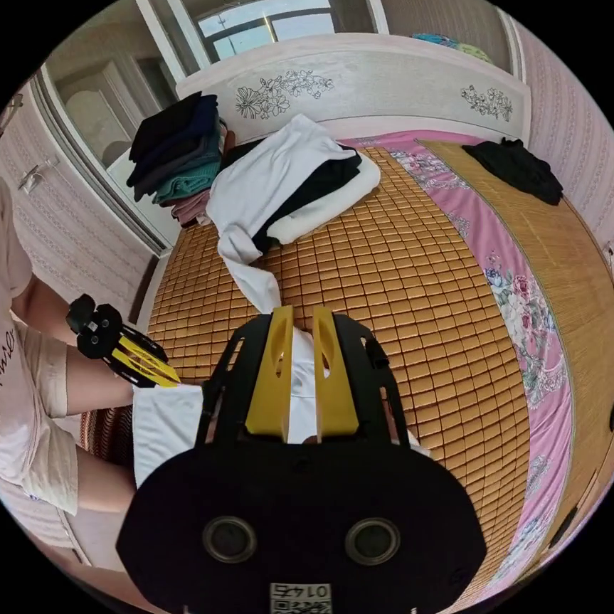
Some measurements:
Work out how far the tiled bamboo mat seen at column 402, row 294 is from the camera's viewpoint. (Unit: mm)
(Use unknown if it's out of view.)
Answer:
357 mm
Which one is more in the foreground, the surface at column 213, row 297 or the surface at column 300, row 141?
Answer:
the surface at column 300, row 141
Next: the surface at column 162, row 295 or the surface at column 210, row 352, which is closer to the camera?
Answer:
the surface at column 210, row 352
